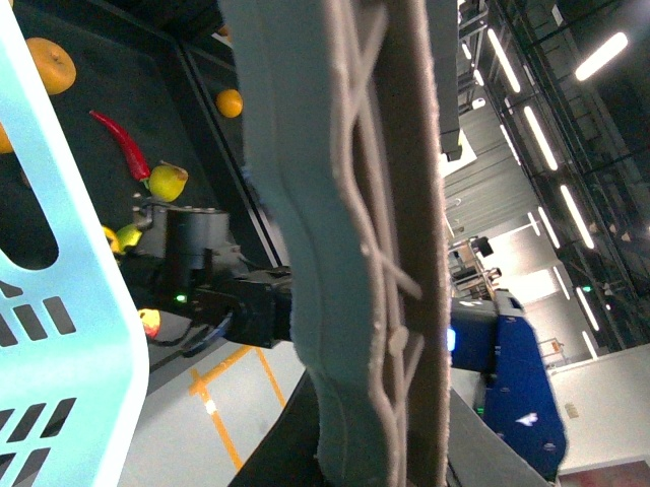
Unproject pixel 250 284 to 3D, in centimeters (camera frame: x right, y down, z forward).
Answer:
(-6.1, 3.1, 33.6)

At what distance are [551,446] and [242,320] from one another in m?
0.239

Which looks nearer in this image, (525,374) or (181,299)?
(525,374)

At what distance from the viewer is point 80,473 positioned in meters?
0.179

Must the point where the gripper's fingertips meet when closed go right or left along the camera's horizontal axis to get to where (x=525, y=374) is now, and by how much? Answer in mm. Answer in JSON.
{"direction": "right", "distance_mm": 126}

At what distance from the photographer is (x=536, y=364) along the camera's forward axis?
27.2cm

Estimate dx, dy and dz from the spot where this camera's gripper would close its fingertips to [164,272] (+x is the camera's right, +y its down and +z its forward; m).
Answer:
(-0.153, 0.001, 0.262)

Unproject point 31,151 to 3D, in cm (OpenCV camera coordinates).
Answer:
(-14.5, -4.8, 19.9)

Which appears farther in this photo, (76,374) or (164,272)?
(164,272)

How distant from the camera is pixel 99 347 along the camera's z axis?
0.739 feet

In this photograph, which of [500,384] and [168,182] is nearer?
[500,384]

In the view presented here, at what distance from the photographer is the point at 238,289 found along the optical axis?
1.116 feet

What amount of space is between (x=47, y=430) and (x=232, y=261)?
195 millimetres

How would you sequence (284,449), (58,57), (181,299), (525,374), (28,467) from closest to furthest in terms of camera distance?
(284,449), (28,467), (525,374), (181,299), (58,57)

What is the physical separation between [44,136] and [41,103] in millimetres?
15

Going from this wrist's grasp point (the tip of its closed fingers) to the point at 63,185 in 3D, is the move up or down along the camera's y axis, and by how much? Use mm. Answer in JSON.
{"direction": "up", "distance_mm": 53}

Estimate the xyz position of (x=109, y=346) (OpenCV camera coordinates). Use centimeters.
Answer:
(-12.0, 5.5, 22.5)

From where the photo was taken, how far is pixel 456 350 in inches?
11.08

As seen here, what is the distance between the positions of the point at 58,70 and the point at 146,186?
0.237 metres

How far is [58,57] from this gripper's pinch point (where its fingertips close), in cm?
74.3

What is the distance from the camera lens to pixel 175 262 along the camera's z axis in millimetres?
360

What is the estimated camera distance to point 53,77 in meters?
0.616

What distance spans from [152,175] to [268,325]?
576 mm

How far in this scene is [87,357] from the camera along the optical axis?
225 mm

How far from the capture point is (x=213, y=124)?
0.994m

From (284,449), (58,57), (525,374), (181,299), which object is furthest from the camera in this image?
(58,57)

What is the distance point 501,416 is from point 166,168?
0.723 m
